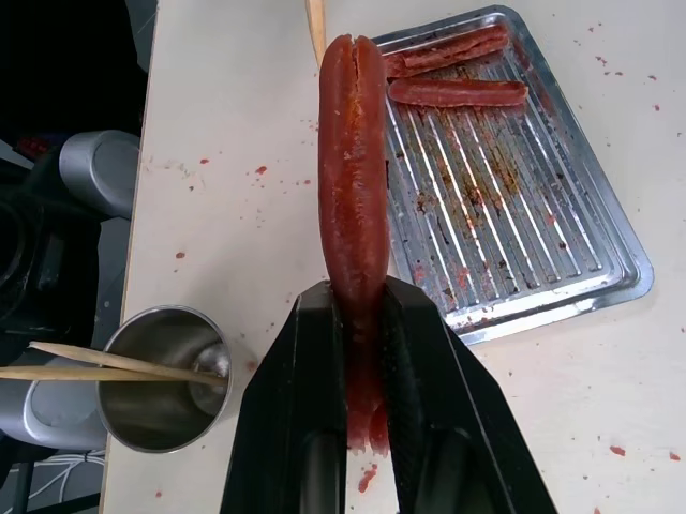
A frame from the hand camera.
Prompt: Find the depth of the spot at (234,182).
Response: 31 centimeters.

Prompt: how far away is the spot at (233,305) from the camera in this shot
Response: 28 centimeters.

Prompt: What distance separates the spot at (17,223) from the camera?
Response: 37 centimeters.

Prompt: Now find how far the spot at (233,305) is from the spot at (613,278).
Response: 24 centimeters.

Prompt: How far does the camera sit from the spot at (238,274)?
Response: 29 centimeters.

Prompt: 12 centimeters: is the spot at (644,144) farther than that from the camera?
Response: Yes.

